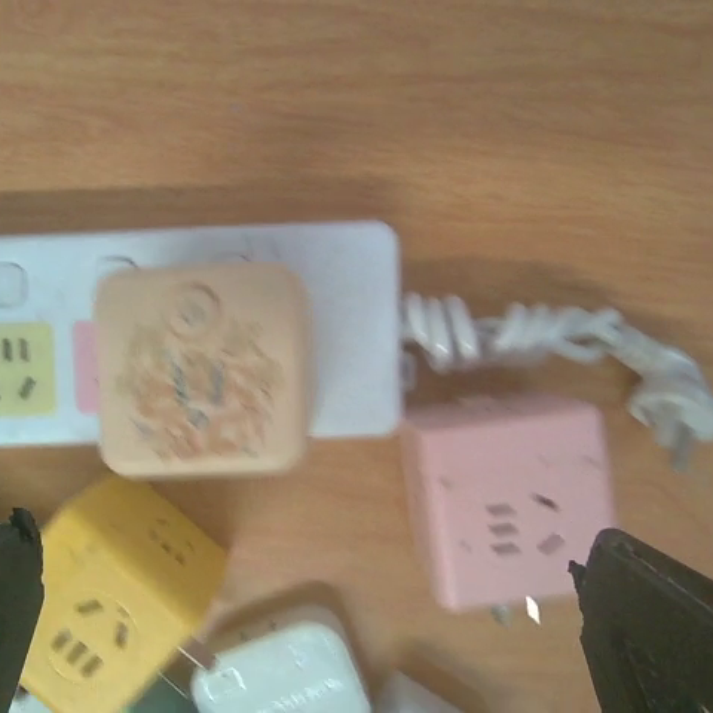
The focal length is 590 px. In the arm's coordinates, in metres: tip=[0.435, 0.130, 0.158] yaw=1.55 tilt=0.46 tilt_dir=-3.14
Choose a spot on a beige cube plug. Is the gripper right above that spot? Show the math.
Beige cube plug: at (202, 345)
Spot straight below the gripper: (315, 435)
Gap right in the image ≈ -0.030 m
Gap up in the image ≈ 0.035 m
Image right, in the arm's axes = (cos(yaw), sin(yaw)) = (cos(1.55), sin(1.55)) = (0.021, 1.000)
Image up, in the arm's axes = (-sin(yaw), cos(yaw)) = (-1.000, 0.021)
Move = gap right × image right + gap up × image up = -0.030 × (0.021, 1.000) + 0.035 × (-1.000, 0.021) = (-0.036, -0.029) m
Target = tip + move = (0.435, 0.130) + (-0.036, -0.029) = (0.399, 0.101) m
Distance to move = √((-0.036)² + (-0.029)²) = 0.046 m
Lined up (within 0.02 m)? 0.046 ≥ 0.02, so no
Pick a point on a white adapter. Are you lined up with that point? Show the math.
White adapter: at (296, 667)
Spot straight below the gripper: (315, 435)
Gap right in the image ≈ -0.007 m
Gap up in the image ≈ -0.090 m
Image right, in the arm's axes = (cos(yaw), sin(yaw)) = (cos(1.55), sin(1.55)) = (0.021, 1.000)
Image up, in the arm's axes = (-sin(yaw), cos(yaw)) = (-1.000, 0.021)
Move = gap right × image right + gap up × image up = -0.007 × (0.021, 1.000) + (-0.090) × (-1.000, 0.021) = (0.090, -0.009) m
Target = tip + move = (0.435, 0.130) + (0.090, -0.009) = (0.525, 0.121) m
Distance to move = √(0.090² + (-0.009)²) = 0.090 m
Lined up (within 0.02 m)? 0.090 ≥ 0.02, so no
